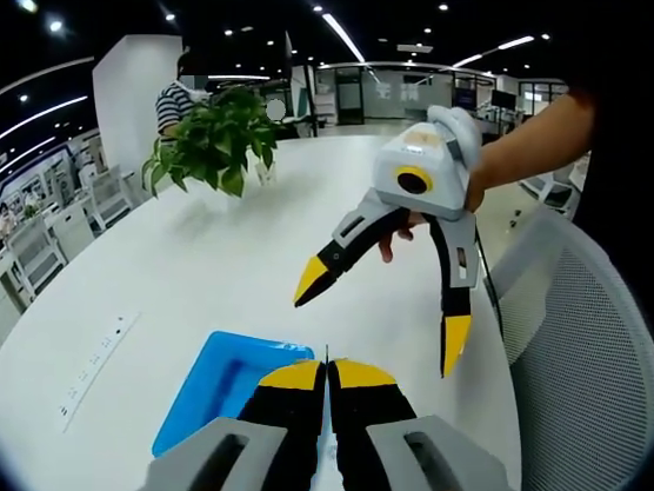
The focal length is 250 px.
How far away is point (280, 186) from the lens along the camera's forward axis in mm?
798

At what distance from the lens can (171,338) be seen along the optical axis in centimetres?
30.0

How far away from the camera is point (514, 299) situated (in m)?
0.29

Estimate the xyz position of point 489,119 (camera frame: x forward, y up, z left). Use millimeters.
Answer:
(3881, 2634, -3387)

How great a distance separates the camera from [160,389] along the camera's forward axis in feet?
0.75

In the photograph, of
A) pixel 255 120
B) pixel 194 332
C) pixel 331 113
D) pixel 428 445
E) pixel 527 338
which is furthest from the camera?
pixel 331 113

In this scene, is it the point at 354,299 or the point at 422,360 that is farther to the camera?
the point at 354,299

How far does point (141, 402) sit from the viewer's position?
205 millimetres

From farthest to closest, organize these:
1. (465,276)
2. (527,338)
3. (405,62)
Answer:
(405,62)
(527,338)
(465,276)

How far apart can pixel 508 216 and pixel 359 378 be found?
288.5 centimetres

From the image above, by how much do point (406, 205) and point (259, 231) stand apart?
41.0cm

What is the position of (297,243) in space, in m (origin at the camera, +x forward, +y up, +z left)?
(0.492, 0.005, 0.059)

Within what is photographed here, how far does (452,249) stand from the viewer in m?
0.18

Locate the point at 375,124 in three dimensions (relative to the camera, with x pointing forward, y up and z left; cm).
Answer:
(574.7, 309.2, -124.4)

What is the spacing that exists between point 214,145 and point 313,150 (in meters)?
0.84

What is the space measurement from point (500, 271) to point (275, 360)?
35.3cm

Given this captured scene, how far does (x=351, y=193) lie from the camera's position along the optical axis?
68.8cm

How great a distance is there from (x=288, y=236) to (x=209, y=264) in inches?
6.85

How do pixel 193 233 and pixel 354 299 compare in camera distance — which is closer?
pixel 354 299

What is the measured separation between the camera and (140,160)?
7.116ft

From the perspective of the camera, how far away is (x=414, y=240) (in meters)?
0.47

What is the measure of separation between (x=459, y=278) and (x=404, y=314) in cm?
16.1

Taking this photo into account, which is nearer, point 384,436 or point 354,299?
point 384,436
